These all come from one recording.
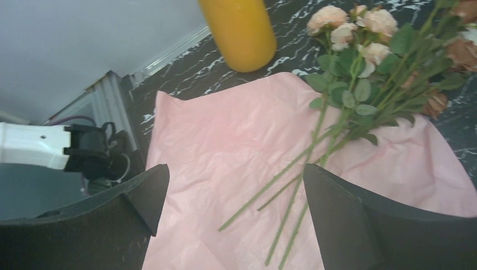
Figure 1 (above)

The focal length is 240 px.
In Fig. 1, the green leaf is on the right.
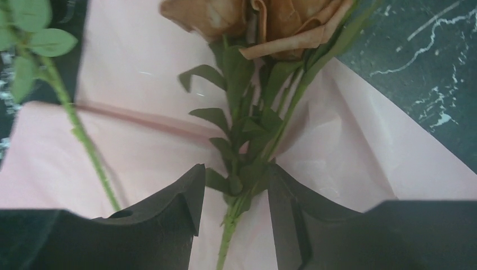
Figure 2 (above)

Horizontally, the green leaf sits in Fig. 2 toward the left.
